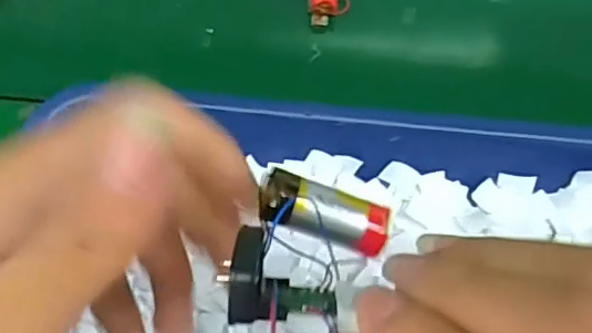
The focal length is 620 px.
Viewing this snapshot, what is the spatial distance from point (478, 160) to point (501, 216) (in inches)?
1.26

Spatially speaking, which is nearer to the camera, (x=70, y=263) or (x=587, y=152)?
(x=70, y=263)

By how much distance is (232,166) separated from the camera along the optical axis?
0.180 m

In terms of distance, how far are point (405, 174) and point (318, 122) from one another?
0.196 feet

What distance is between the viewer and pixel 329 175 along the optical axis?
1.116ft

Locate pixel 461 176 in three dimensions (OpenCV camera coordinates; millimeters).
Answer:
(90, 5, 341)

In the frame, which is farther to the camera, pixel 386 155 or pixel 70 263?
pixel 386 155

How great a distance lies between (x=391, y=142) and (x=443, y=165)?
32 mm

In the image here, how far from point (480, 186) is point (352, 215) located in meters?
0.191

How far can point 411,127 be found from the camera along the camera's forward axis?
12.93 inches

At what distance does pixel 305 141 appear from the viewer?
33.1 cm

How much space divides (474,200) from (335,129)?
0.086m

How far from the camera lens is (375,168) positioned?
34.0 centimetres

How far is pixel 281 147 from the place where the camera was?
33.7cm

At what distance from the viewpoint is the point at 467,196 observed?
34.1cm

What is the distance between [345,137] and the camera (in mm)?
326

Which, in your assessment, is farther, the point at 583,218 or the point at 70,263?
the point at 583,218

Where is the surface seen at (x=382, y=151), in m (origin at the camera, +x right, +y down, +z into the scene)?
(0.046, -0.008, 0.334)

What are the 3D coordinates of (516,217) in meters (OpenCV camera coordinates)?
(0.118, 0.027, 0.337)

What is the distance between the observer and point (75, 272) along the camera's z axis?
122 mm
